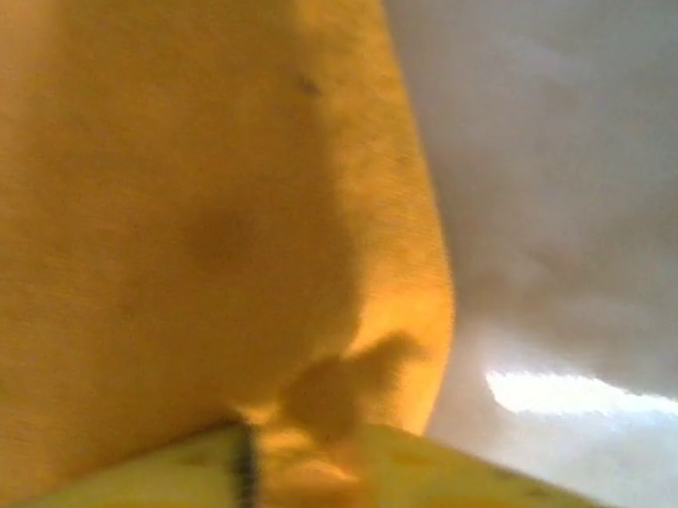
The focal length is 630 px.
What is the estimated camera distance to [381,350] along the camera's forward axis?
0.100m

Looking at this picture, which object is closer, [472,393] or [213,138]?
[213,138]

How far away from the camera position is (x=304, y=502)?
102mm

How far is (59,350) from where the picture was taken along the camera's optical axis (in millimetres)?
95

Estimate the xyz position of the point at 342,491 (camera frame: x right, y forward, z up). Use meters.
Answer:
(0.000, 0.102, -0.038)

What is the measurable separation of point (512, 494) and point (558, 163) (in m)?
0.048

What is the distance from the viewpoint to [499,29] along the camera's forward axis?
0.091m

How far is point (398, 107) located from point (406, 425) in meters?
0.052

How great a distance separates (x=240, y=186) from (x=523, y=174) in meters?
0.043

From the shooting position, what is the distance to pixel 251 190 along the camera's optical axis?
0.096m

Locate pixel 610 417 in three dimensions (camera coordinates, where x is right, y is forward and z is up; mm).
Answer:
(44, 106, -26)

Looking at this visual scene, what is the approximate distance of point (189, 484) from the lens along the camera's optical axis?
0.072 meters

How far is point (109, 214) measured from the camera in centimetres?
9.5

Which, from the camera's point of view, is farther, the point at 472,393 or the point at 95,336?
the point at 472,393

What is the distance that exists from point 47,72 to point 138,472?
5.9cm

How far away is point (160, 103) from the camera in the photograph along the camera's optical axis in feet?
0.306

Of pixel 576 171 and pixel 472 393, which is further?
pixel 472 393

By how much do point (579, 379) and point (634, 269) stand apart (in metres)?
0.021

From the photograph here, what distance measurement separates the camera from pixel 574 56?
88mm

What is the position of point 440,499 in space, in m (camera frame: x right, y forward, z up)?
(0.011, 0.073, -0.027)

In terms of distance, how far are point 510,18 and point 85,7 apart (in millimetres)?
63
